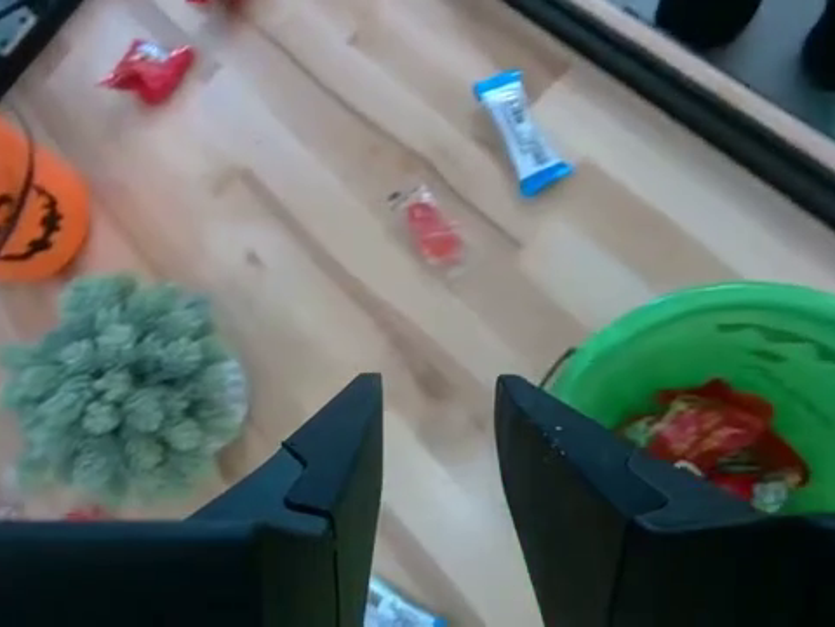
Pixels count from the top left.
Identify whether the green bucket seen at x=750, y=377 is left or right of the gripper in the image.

right

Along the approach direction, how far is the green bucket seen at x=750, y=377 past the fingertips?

0.171m

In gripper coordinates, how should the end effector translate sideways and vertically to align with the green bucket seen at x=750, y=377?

0.175m right, then 0.082m down

